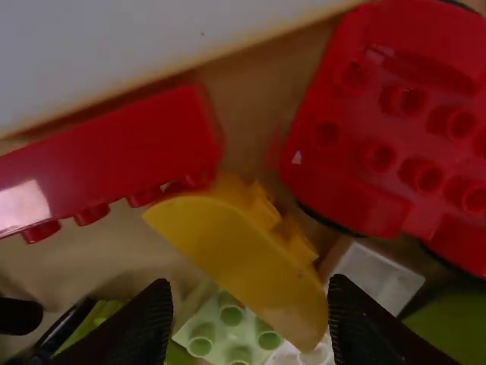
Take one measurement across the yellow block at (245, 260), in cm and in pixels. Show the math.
True size ≈ 2.6 cm
Edges: (223, 287), (283, 218)
Apparent size = √((283 - 223)² + (287 - 218)²) = 91 px
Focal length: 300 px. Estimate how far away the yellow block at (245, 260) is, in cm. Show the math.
Distance = focal length · true size / apparent size = 300 · 2.6 / 91 = 8.6 cm
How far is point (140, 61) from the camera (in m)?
0.095
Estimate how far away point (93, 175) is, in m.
0.074
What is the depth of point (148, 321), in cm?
7.3
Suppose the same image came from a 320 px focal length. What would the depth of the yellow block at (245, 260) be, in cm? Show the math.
Distance = focal length · true size / apparent size = 320 · 2.6 / 91 = 9.1 cm
